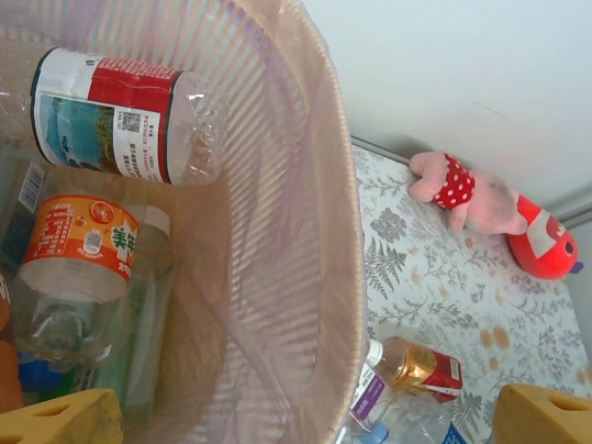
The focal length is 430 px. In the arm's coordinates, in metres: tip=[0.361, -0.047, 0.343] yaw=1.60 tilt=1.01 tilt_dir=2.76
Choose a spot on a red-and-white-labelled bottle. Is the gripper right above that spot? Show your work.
Red-and-white-labelled bottle: at (122, 115)
Spot straight below the gripper: (138, 435)
Error right in the image ≈ -0.043 m
Error up in the image ≈ 0.139 m
Image right, in the arm's axes = (cos(yaw), sin(yaw)) = (cos(1.60), sin(1.60)) = (-0.029, 1.000)
Image up, in the arm's axes = (-sin(yaw), cos(yaw)) = (-1.000, -0.029)
Move = error right * image right + error up * image up = -0.043 * (-0.029, 1.000) + 0.139 * (-1.000, -0.029) = (-0.138, -0.047) m
Goal = tip + move = (0.361, -0.047) + (-0.138, -0.047) = (0.223, -0.094) m
Length of the move = sqrt((-0.138)^2 + (-0.047)^2) = 0.146 m
Lined up (within 0.02 m)? 0.146 >= 0.02, so no
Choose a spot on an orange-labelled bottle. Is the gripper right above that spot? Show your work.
Orange-labelled bottle: at (85, 269)
Spot straight below the gripper: (138, 435)
Error right in the image ≈ -0.042 m
Error up in the image ≈ 0.079 m
Image right, in the arm's axes = (cos(yaw), sin(yaw)) = (cos(1.60), sin(1.60)) = (-0.029, 1.000)
Image up, in the arm's axes = (-sin(yaw), cos(yaw)) = (-1.000, -0.029)
Move = error right * image right + error up * image up = -0.042 * (-0.029, 1.000) + 0.079 * (-1.000, -0.029) = (-0.078, -0.044) m
Goal = tip + move = (0.361, -0.047) + (-0.078, -0.044) = (0.283, -0.091) m
Length of the move = sqrt((-0.078)^2 + (-0.044)^2) = 0.090 m
Lined up (within 0.02 m)? 0.090 >= 0.02, so no
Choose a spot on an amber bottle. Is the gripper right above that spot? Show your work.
Amber bottle: at (419, 368)
Spot straight below the gripper: (138, 435)
Error right in the image ≈ 0.325 m
Error up in the image ≈ 0.078 m
Image right, in the arm's axes = (cos(yaw), sin(yaw)) = (cos(1.60), sin(1.60)) = (-0.029, 1.000)
Image up, in the arm's axes = (-sin(yaw), cos(yaw)) = (-1.000, -0.029)
Move = error right * image right + error up * image up = 0.325 * (-0.029, 1.000) + 0.078 * (-1.000, -0.029) = (-0.087, 0.323) m
Goal = tip + move = (0.361, -0.047) + (-0.087, 0.323) = (0.274, 0.276) m
Length of the move = sqrt((-0.087)^2 + 0.323^2) = 0.335 m
Lined up (within 0.02 m)? 0.335 >= 0.02, so no
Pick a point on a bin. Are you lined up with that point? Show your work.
Bin: at (282, 259)
Spot straight below the gripper: (138, 435)
Error right in the image ≈ 0.038 m
Error up in the image ≈ 0.075 m
Image right, in the arm's axes = (cos(yaw), sin(yaw)) = (cos(1.60), sin(1.60)) = (-0.029, 1.000)
Image up, in the arm's axes = (-sin(yaw), cos(yaw)) = (-1.000, -0.029)
Move = error right * image right + error up * image up = 0.038 * (-0.029, 1.000) + 0.075 * (-1.000, -0.029) = (-0.076, 0.036) m
Goal = tip + move = (0.361, -0.047) + (-0.076, 0.036) = (0.285, -0.011) m
Length of the move = sqrt((-0.076)^2 + 0.036^2) = 0.084 m
Lined up (within 0.02 m)? 0.084 >= 0.02, so no
